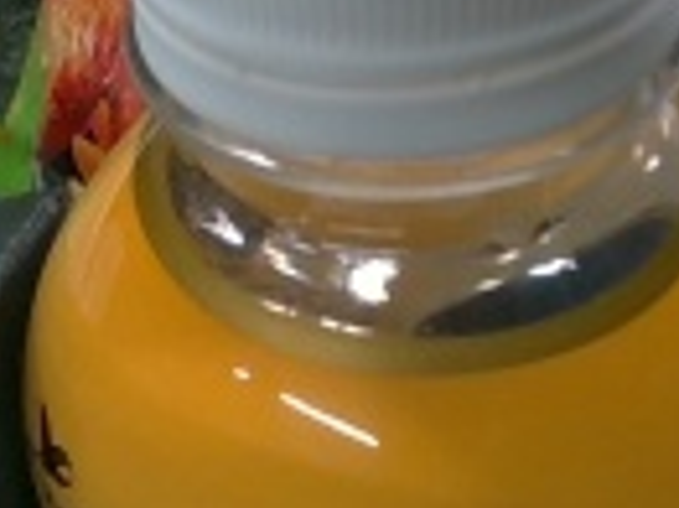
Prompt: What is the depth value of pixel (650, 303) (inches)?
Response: Pixel (650, 303) sits about 2.7in away.

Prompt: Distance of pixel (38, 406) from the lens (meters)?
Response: I'd estimate 0.080m.

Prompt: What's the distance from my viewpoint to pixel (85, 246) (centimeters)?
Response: 7.9cm or so.

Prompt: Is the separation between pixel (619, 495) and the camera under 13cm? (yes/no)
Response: Yes

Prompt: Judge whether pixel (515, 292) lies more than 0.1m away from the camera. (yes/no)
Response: No

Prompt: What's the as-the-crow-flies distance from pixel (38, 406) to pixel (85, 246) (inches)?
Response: About 0.5in.

